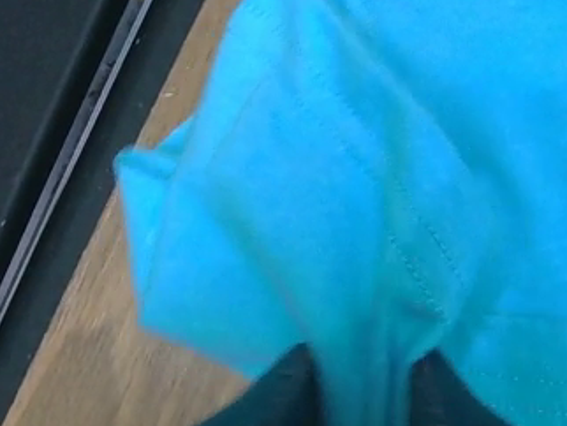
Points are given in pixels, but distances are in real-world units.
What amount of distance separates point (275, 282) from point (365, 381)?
0.095ft

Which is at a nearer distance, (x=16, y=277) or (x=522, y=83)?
(x=522, y=83)

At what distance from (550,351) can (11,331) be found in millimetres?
139

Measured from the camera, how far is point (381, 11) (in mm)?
150

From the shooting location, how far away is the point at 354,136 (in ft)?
0.488

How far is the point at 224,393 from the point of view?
177mm

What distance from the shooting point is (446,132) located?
14.7cm

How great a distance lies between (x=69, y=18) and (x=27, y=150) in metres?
0.035

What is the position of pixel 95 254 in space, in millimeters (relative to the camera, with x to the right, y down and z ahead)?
(-47, 11, 185)

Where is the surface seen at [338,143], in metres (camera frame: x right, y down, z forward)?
(0.012, -0.015, 0.149)

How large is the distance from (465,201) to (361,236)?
0.023m

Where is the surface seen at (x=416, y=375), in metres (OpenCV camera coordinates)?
(0.024, 0.029, 0.122)

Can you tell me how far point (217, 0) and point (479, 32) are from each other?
0.065m

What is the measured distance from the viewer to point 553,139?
0.467 feet

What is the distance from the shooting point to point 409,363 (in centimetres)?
14.2

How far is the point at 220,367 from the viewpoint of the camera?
177 millimetres

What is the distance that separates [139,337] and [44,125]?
0.058 meters

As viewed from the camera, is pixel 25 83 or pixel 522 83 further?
pixel 25 83

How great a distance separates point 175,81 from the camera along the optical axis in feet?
0.582

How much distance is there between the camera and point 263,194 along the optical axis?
153 mm

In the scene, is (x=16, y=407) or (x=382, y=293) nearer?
(x=382, y=293)
